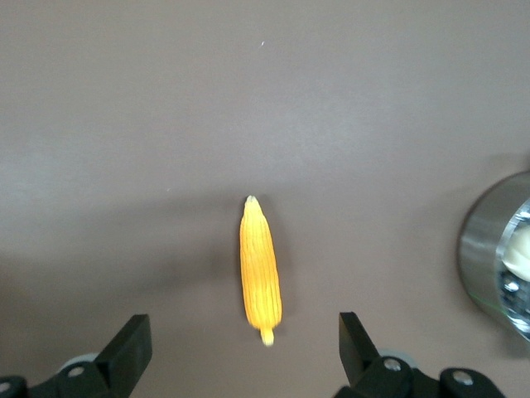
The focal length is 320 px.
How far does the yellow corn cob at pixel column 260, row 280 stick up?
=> 5.0 cm
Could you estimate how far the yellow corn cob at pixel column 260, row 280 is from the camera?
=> 41.0 cm
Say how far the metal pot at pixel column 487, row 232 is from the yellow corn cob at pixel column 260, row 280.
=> 30.0 cm
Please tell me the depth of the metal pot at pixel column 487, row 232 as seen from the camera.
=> 41.1 cm
